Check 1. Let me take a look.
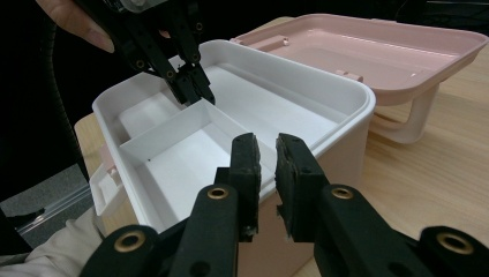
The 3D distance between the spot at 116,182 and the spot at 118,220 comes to 151 mm.
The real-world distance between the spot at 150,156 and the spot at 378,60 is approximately 249 mm.
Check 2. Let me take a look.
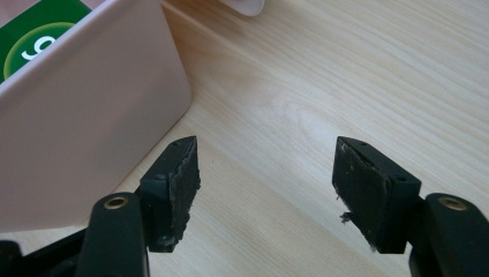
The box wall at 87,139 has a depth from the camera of 133 mm.
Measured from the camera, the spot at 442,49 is 236 mm away.
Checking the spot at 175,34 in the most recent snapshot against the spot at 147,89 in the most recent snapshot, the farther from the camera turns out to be the spot at 175,34 in the most recent snapshot.
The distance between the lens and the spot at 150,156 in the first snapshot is 194 mm.
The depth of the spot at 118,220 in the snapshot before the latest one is 290 mm.
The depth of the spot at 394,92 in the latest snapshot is 222 mm.
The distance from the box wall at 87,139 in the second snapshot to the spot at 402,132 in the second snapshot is 232 mm.
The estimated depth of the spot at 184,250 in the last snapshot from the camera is 185 mm.
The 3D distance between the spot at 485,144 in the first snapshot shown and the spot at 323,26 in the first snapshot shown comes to 237 mm.
